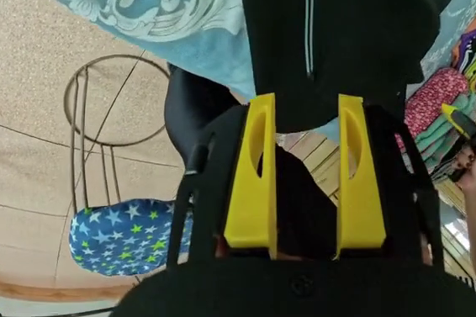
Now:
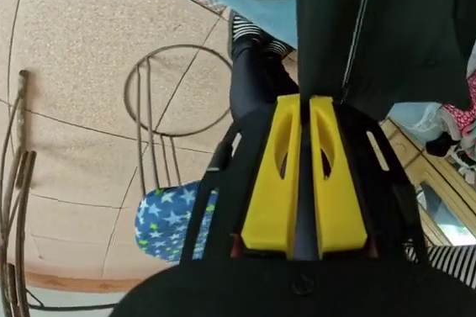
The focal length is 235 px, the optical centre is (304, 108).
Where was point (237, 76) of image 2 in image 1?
[172, 93]
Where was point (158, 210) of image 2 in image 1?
[87, 229]
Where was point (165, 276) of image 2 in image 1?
on the gripper
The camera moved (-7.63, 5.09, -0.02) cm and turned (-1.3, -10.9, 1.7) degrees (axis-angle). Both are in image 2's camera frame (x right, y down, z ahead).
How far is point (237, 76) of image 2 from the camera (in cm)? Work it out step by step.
In image 1: (172, 93)
Lens distortion: too large to triangulate
Depth by eye: about 84.2 cm
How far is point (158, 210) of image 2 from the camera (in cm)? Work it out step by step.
In image 1: (87, 229)
Lens distortion: too large to triangulate
Depth by eye: about 46.0 cm
